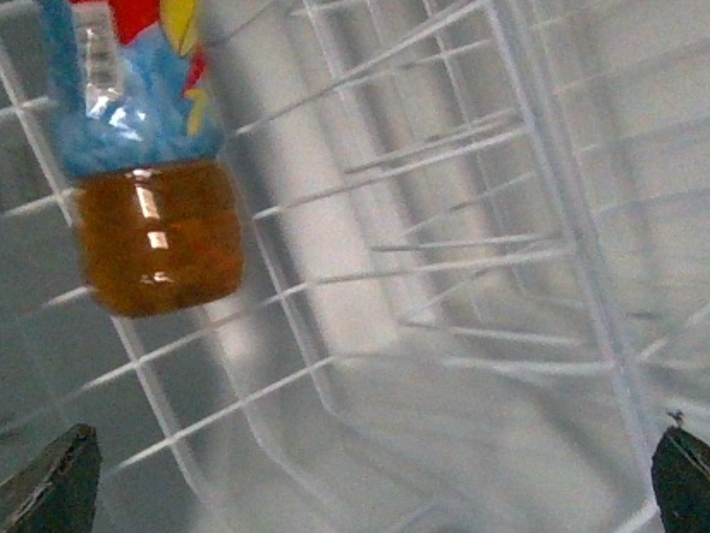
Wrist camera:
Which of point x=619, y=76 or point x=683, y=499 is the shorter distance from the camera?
Point x=683, y=499

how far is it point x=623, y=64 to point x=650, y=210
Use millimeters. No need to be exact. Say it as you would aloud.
Eighty-four millimetres

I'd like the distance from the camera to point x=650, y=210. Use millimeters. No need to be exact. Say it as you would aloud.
Four hundred one millimetres

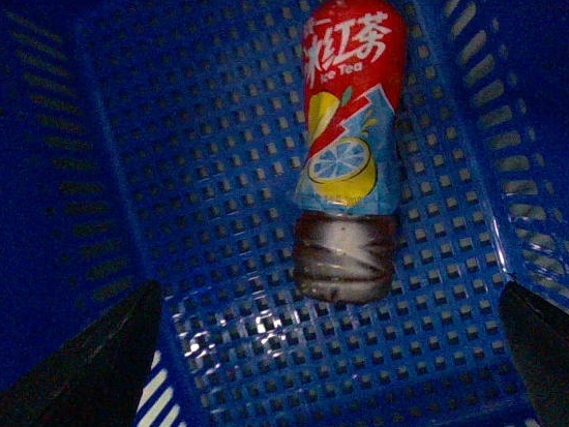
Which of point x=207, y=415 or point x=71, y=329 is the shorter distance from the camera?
Point x=71, y=329

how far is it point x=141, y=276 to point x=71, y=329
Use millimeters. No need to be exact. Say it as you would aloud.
Seventy-six millimetres

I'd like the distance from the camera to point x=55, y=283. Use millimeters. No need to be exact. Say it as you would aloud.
Two hundred forty-two millimetres

